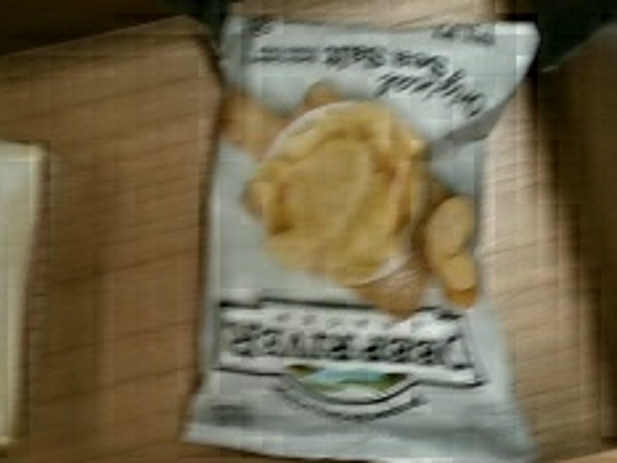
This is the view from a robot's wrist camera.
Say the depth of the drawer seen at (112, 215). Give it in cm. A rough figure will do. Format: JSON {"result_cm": 35}
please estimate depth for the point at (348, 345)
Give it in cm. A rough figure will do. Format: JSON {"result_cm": 31}
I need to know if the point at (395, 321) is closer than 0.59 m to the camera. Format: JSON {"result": true}
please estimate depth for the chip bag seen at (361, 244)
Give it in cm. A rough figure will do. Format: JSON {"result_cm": 30}
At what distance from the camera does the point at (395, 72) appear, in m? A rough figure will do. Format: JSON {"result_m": 0.31}
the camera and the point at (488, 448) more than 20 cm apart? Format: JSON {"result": true}
